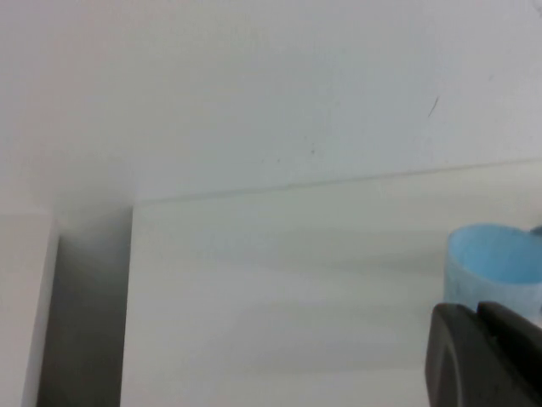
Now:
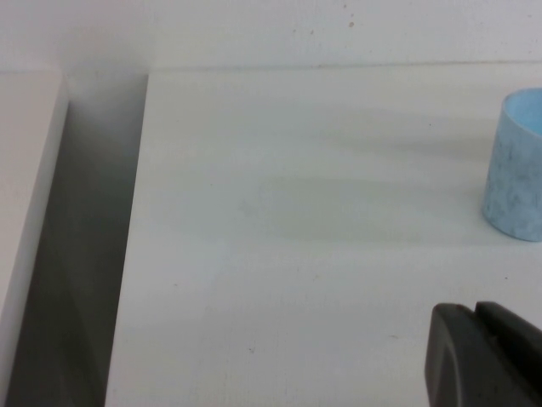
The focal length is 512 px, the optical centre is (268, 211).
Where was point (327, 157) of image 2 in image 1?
[301, 283]
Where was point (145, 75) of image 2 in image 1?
[130, 207]
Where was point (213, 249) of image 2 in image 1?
[201, 392]
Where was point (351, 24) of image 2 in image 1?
[315, 150]
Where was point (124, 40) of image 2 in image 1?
[110, 181]
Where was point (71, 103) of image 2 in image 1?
[61, 238]
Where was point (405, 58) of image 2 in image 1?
[366, 173]
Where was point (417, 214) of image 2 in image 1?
[385, 338]
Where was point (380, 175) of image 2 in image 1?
[350, 299]
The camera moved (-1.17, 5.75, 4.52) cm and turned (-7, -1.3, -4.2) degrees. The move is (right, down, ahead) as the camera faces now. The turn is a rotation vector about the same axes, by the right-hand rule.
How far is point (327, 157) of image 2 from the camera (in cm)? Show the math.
In image 1: (301, 283)
Lens distortion: small
With the camera's turn undone = (301, 283) rotated by (7, 1.3, 4.2) degrees = (309, 223)
Shift in y = 223 - 157 = 66 px
Pixels from centre = 223 - 211 = 12 px
Depth = (focal length × move down - pixels from centre × move ahead) / shift = (512 × 5.75 - 12 × 4.52) / 66 = (2944 - 54.24) / 66 = 2889.76 / 66 = 43.8 cm
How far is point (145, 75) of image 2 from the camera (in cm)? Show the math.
In image 1: (130, 207)
Lens distortion: small
With the camera's turn undone = (130, 207) rotated by (7, 1.3, 4.2) degrees = (144, 135)
Shift in y = 135 - 75 = 60 px
Pixels from centre = 135 - 211 = -76 px
Depth = (focal length × move down - pixels from centre × move ahead) / shift = (512 × 5.75 - (-76) × 4.52) / 60 = (2944 - (-343.52)) / 60 = 3287.52 / 60 = 54.8 cm
